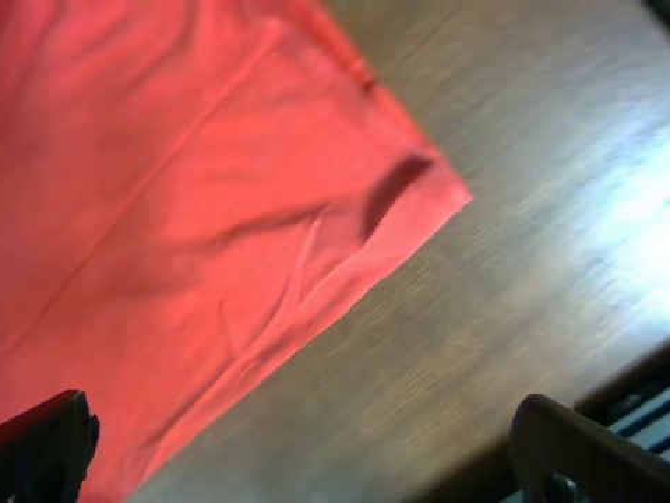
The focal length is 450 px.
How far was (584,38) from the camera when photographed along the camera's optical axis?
256 mm

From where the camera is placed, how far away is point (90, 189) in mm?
291

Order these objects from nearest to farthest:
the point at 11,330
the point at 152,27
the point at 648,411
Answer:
the point at 152,27
the point at 648,411
the point at 11,330

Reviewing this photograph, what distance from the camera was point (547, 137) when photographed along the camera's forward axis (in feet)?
0.885

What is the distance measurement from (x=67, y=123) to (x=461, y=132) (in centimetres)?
24.8

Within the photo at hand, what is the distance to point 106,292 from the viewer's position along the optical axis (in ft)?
1.009

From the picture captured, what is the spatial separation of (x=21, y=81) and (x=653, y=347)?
0.434 meters

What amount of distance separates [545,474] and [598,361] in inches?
9.82

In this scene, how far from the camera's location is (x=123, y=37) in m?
0.265

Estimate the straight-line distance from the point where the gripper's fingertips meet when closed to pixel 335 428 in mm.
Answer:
247

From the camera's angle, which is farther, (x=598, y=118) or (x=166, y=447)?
(x=166, y=447)

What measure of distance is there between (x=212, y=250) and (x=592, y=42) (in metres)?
0.252

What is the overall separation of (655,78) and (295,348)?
26.3 centimetres

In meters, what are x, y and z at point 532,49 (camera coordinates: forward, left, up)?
(0.259, -0.109, 0.112)

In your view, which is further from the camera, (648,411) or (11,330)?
(11,330)

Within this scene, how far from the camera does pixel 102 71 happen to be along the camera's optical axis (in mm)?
271

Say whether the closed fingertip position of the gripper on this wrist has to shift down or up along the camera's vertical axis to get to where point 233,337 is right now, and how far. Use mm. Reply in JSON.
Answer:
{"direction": "down", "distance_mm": 25}

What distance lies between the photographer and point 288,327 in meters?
0.305

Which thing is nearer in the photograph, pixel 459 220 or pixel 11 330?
pixel 459 220

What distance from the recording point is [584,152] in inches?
10.64

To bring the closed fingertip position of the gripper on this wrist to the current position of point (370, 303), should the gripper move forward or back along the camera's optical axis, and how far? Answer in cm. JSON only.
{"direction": "forward", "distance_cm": 20.6}

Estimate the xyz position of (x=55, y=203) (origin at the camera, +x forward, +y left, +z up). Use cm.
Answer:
(29.4, 19.1, 3.3)

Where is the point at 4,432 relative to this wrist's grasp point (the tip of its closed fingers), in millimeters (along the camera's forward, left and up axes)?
(-27, 45, 6)

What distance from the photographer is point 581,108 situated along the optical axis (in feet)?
0.868

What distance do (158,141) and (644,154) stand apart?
28.8 cm

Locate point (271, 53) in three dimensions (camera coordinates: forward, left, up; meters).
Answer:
(0.263, 0.038, 0.116)

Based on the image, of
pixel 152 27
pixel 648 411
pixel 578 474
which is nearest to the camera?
pixel 578 474
